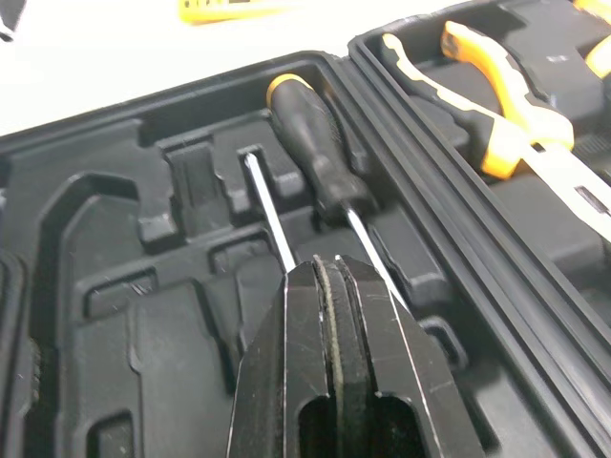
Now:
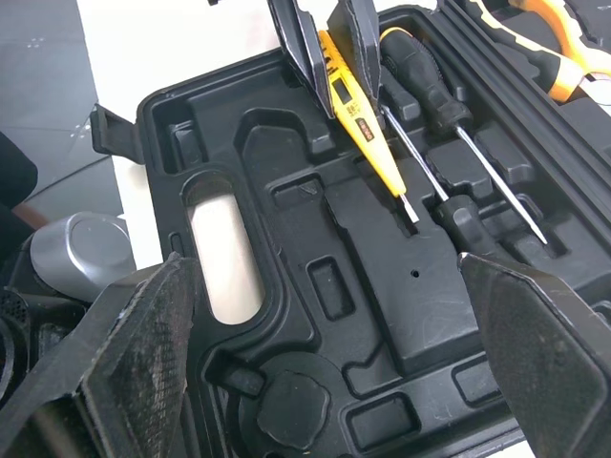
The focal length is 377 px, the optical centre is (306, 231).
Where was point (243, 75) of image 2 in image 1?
[87, 130]
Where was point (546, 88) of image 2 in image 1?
[478, 159]
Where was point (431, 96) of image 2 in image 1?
[317, 165]
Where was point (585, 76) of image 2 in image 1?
[531, 145]
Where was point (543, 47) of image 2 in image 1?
[477, 105]
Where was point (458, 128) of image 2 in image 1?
[349, 211]
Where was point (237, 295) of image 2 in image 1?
out of view
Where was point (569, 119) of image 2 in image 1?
[503, 208]
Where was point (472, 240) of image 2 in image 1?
hidden
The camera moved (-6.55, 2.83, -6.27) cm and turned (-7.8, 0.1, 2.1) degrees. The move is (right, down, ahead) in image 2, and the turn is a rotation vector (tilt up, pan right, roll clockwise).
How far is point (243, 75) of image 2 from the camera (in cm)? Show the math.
Same point in image 1: (87, 130)
Lens distortion: small
With the camera's turn undone = (87, 130) rotated by (7.8, -0.1, -2.1) degrees = (71, 81)
Shift in x = 71 - 243 = -172 px
Pixels from centre = 71 - 306 = -235 px
Depth = (focal length · move right - pixels from centre · move ahead) / shift = (377 · (-6.55) - (-235) · (-6.27)) / (-172) = (-2469.35 - 1473.45) / (-172) = -3942.8 / (-172) = 22.9 cm
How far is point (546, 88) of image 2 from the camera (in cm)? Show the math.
Same point in image 1: (478, 159)
Lens distortion: small
With the camera's turn undone = (478, 159) rotated by (7.8, -0.1, -2.1) degrees = (480, 98)
Shift in x = 480 - 546 = -66 px
Pixels from centre = 480 - 306 = 174 px
Depth = (focal length · move right - pixels from centre · move ahead) / shift = (377 · (-6.55) - 174 · (-6.27)) / (-66) = (-2469.35 - (-1090.98)) / (-66) = -1378.37 / (-66) = 20.9 cm
